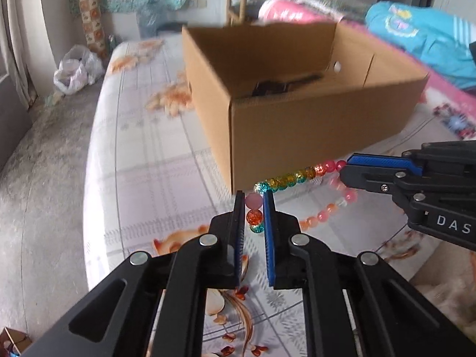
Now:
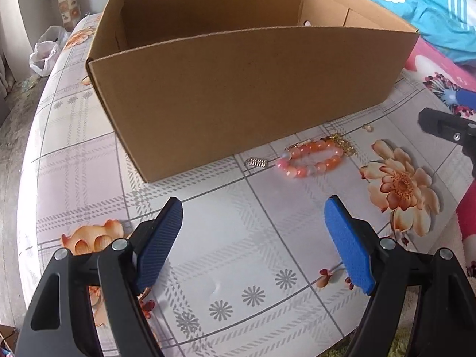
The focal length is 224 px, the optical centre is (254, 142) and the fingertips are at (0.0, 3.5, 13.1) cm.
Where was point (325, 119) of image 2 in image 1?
[358, 147]
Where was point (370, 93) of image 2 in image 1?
[390, 126]
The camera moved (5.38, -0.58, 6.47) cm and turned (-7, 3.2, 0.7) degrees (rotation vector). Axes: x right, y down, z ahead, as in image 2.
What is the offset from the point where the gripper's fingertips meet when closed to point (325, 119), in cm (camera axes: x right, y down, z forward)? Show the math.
Match in image 1: (358, 147)
Lens distortion: too large to triangulate
Depth ≈ 22.4 cm
Right of the camera ≈ 7.4 cm
Down from the camera ≈ -2.4 cm
Offset = (right, down, depth) - fingertips = (7.4, -2.4, 22.4) - (0.0, 3.5, 13.1) = (7.4, -5.9, 9.3) cm
Is that point where the fingertips would close? no
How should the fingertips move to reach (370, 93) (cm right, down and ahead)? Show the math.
Match in image 1: (390, 126)
Lens distortion: too large to triangulate
Depth ≈ 22.6 cm
Right of the camera ≈ 13.1 cm
Down from the camera ≈ -5.5 cm
Offset = (right, down, depth) - fingertips = (13.1, -5.5, 22.6) - (0.0, 3.5, 13.1) = (13.1, -9.0, 9.5) cm
Is that point where the fingertips would close? no
